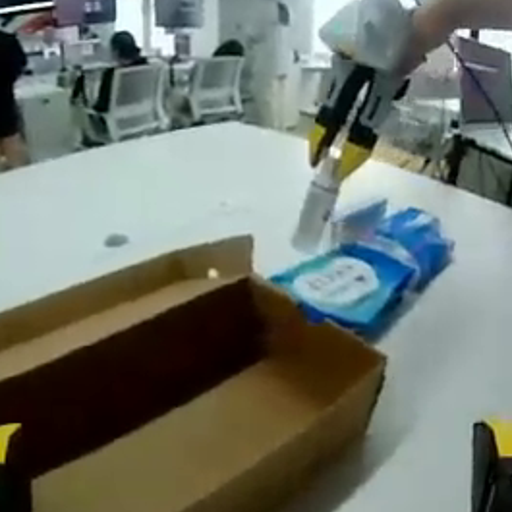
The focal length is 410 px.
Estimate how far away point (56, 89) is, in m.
2.77
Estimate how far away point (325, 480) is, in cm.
27.7
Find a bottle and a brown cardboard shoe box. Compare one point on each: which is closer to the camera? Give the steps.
Bottle: at (325, 186), depth ≈ 42.9 cm
Brown cardboard shoe box: at (170, 387), depth ≈ 34.7 cm
Comparison: 34.7 < 42.9
Closer to the camera: brown cardboard shoe box
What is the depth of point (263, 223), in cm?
67.1
